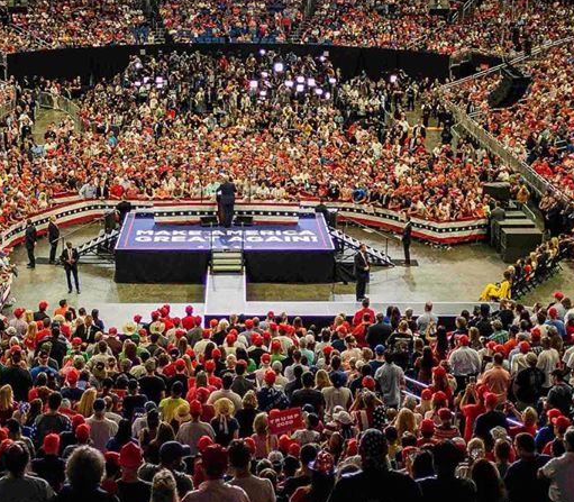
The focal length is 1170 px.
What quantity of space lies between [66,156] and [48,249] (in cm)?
417

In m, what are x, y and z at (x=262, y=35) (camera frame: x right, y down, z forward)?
(-1.06, -9.15, 49.94)

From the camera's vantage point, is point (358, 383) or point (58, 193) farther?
point (58, 193)

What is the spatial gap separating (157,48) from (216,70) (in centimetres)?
426

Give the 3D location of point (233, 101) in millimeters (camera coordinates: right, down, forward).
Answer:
(-1912, -5269, 41436)

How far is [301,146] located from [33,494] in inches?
1135

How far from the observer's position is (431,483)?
7.12 metres

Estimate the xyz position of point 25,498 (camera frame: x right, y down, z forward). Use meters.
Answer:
(-1.60, 1.51, 7.06)

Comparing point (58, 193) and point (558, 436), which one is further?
point (58, 193)

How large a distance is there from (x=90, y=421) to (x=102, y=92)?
33.2 m

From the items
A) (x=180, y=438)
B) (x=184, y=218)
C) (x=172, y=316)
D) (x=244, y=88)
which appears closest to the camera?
(x=180, y=438)

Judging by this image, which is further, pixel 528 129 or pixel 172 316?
pixel 528 129

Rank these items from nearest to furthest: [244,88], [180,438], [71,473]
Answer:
[71,473], [180,438], [244,88]

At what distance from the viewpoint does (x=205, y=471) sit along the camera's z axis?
7050 mm

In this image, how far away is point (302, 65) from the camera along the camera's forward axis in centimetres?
4684

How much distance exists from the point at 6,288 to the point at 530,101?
2046 centimetres

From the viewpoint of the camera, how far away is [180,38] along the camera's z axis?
1957 inches

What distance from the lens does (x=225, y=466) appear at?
280 inches

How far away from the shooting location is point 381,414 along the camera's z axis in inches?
472

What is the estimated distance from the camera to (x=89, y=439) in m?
9.80

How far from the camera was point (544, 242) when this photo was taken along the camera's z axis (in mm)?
28509

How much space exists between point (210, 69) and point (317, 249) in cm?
2002

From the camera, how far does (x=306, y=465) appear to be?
28.3 feet
